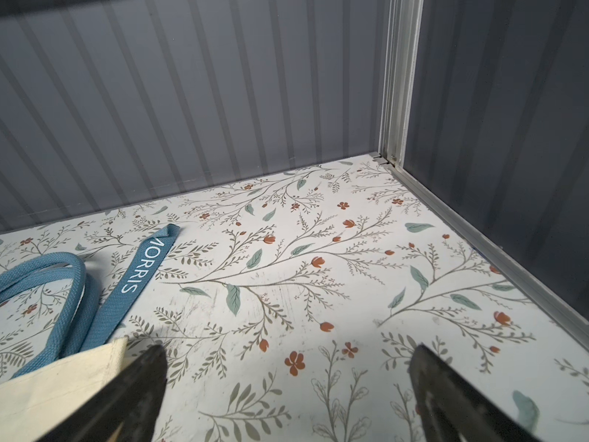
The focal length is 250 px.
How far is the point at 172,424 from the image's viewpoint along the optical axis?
0.178 metres

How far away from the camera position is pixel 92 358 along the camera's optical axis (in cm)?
18.8

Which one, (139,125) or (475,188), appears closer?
(475,188)

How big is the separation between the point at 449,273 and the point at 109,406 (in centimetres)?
27.2

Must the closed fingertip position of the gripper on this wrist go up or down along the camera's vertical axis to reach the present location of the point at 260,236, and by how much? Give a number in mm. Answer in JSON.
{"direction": "up", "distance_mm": 31}

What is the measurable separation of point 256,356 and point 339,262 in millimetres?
124

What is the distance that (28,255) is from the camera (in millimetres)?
353

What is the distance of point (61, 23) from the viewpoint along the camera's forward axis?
0.341 m

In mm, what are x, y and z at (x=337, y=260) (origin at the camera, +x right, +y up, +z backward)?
(47, -41, -279)

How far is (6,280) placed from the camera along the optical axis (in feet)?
1.005

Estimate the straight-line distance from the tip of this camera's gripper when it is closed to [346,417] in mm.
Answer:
111

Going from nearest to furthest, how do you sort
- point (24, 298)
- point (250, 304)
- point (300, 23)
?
1. point (250, 304)
2. point (24, 298)
3. point (300, 23)

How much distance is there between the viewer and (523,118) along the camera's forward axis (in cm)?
27.2

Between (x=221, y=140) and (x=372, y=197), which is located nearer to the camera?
(x=372, y=197)

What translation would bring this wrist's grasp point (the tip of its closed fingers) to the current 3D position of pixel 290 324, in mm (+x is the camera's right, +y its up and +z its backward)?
(-3, -38, -130)

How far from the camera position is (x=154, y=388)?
0.284 feet

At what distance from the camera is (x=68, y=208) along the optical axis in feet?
1.576

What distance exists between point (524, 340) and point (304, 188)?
0.986 feet

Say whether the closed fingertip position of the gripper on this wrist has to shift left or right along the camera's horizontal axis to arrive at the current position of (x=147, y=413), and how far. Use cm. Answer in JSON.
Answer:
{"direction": "left", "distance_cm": 4.9}

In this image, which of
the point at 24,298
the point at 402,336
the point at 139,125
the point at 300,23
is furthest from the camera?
the point at 139,125

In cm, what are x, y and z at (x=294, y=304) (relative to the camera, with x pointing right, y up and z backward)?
(-0.1, -7.5, -24.2)

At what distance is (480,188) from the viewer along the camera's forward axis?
34.1cm

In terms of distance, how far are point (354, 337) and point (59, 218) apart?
21.95 inches

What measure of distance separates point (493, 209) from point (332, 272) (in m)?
0.237

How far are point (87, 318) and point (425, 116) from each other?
0.539 meters

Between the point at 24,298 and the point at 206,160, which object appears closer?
the point at 24,298

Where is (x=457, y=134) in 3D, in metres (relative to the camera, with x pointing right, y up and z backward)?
(0.239, 0.120, -0.367)
